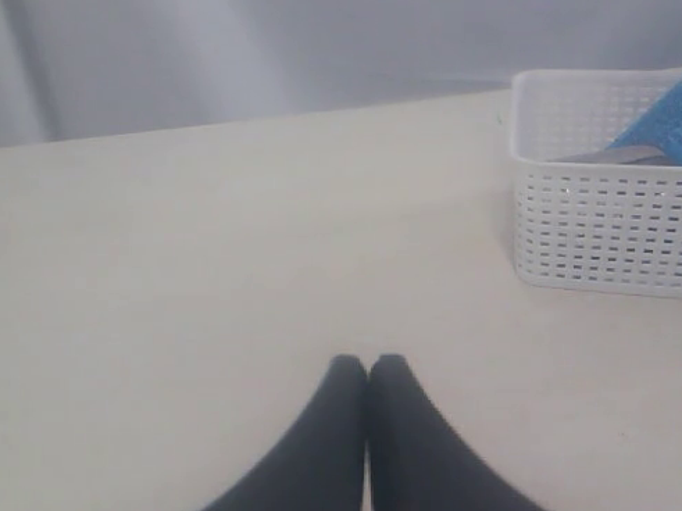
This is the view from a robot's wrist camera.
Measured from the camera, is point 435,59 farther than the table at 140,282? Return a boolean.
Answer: True
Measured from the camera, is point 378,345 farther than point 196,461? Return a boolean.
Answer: True
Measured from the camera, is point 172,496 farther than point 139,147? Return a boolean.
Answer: False
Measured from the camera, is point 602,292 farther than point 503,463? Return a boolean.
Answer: True
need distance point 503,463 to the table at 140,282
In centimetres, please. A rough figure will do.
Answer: 27 cm
